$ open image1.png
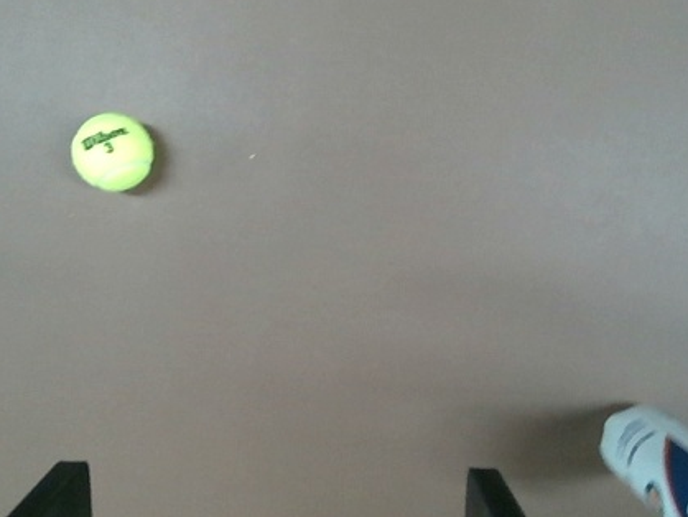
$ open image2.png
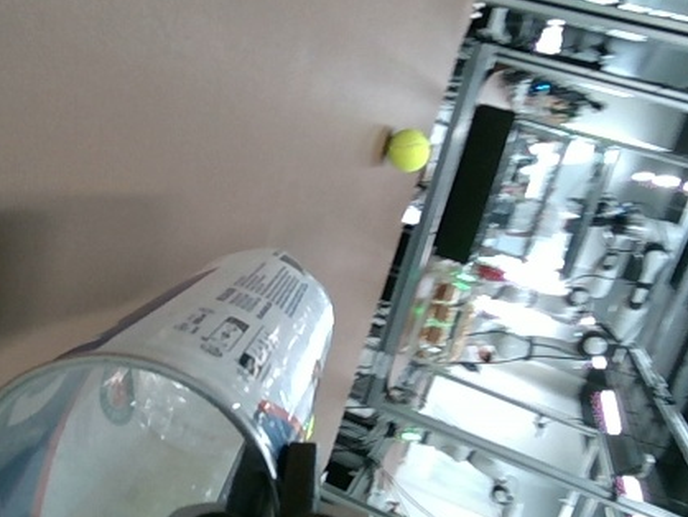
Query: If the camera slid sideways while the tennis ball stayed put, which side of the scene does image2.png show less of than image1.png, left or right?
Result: right
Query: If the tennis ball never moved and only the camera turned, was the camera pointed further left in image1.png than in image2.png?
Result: no
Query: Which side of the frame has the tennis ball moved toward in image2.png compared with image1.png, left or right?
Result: right
